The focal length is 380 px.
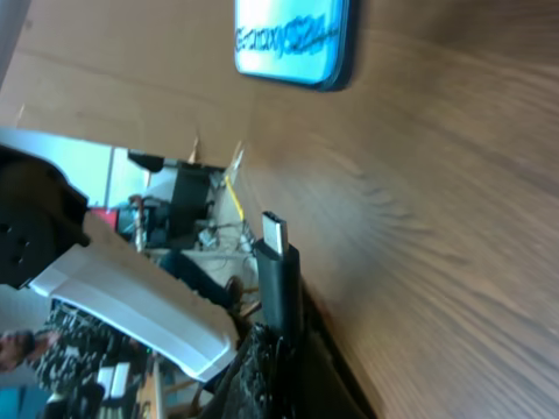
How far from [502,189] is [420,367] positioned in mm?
181

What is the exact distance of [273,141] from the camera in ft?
2.435

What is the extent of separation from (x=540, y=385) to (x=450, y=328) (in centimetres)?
8.1

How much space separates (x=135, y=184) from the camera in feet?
10.841

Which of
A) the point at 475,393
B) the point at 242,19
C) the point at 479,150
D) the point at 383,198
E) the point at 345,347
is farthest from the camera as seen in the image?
the point at 345,347

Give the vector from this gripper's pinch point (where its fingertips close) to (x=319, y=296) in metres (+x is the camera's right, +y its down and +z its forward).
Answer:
(0.053, 0.086, 0.431)

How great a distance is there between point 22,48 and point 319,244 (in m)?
0.609

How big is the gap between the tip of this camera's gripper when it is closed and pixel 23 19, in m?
0.251

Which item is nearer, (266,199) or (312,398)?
(312,398)

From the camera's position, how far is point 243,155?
2.901 ft

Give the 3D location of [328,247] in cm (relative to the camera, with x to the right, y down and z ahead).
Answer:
(6.9, 5.2, 52.1)

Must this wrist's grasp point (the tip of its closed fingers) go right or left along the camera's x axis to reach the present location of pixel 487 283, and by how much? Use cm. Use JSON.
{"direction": "right", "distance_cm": 16.8}

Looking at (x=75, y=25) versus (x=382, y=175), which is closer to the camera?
(x=382, y=175)

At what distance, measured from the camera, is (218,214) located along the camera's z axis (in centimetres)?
348.1

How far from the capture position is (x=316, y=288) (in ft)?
1.763

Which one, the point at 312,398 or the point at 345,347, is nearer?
the point at 312,398

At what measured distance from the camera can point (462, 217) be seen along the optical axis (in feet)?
1.088

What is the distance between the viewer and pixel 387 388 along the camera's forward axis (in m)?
0.390

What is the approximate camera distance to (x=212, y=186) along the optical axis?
360.8cm

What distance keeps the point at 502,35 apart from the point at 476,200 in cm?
14.5

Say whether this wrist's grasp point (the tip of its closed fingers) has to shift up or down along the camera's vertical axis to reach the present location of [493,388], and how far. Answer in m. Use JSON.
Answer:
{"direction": "down", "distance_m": 0.106}

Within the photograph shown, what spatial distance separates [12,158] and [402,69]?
0.387 metres

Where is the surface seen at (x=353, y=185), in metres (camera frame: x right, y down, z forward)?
(0.096, -0.031, 0.487)

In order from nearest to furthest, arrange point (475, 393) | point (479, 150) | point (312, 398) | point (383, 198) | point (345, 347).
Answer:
point (312, 398)
point (475, 393)
point (479, 150)
point (383, 198)
point (345, 347)

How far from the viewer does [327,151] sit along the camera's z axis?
55.1cm

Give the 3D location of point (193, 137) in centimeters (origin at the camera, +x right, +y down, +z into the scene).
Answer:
(-18.7, -15.8, 83.9)

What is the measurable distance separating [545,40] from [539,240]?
0.509 feet
